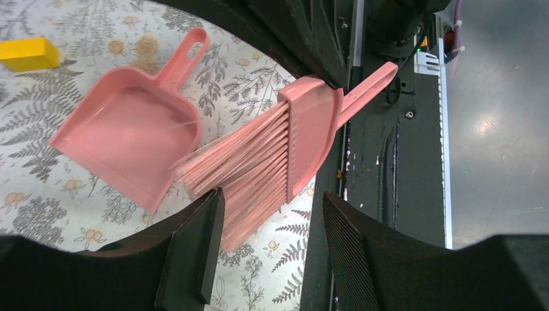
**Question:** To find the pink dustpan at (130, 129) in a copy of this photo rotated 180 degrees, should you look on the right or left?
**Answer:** right

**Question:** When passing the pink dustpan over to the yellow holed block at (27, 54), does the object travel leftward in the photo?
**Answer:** yes

